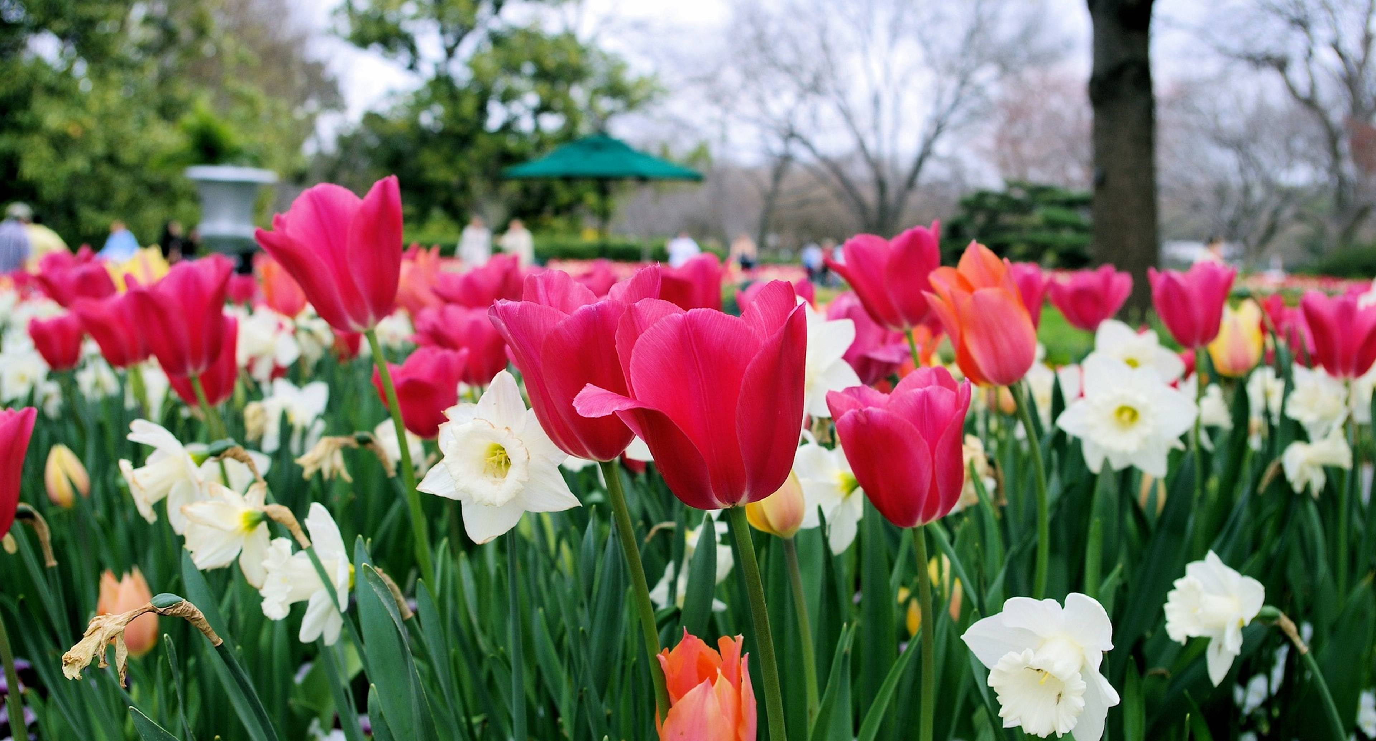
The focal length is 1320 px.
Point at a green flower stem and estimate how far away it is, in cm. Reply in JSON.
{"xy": [405, 459], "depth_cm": 79.2}
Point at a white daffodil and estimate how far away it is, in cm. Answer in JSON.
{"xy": [497, 462], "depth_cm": 71.2}
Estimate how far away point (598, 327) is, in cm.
67.4
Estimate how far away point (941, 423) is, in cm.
70.6
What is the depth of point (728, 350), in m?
0.667
